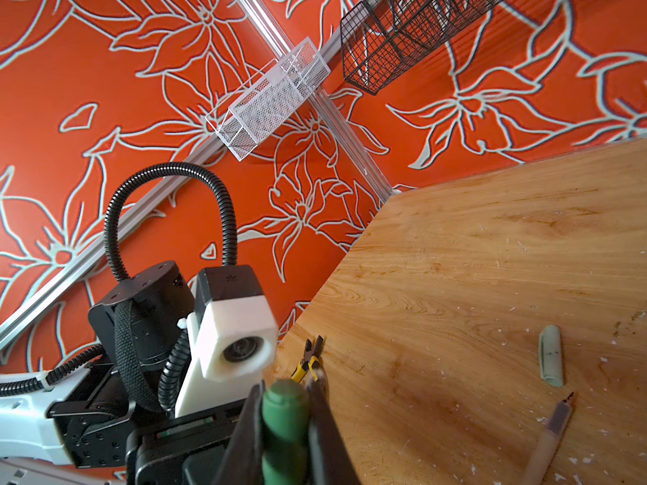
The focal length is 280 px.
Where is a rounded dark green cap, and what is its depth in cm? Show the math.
Pixel: (285, 402)
Opposite edges: (262, 410), (309, 411)
Apparent size = √((309 − 262)² + (411 − 410)²) = 47 px
Physical size ≈ 1.2 cm
Depth = focal length × physical size ÷ apparent size = 280 × 1.2 ÷ 47 = 7.1 cm
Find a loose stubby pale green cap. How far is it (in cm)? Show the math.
Pixel: (550, 357)
Opposite edges: (548, 326), (552, 386)
Apparent size = √((552 − 548)² + (386 − 326)²) = 60 px
Physical size ≈ 5.7 cm
Depth = focal length × physical size ÷ apparent size = 280 × 5.7 ÷ 60 = 26.6 cm
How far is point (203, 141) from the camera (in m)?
0.68
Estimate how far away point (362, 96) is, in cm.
71.1
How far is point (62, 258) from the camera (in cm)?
56.5
